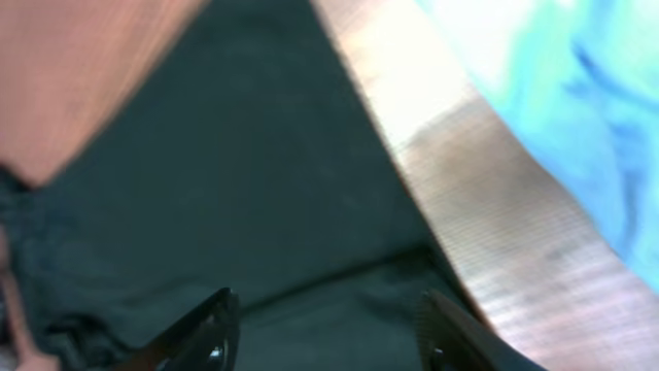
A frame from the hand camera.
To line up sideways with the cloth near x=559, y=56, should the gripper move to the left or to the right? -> right
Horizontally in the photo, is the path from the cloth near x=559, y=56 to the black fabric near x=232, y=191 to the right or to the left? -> left
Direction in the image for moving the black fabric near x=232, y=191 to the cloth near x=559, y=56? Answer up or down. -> up
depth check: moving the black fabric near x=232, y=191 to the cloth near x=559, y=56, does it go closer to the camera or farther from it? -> closer
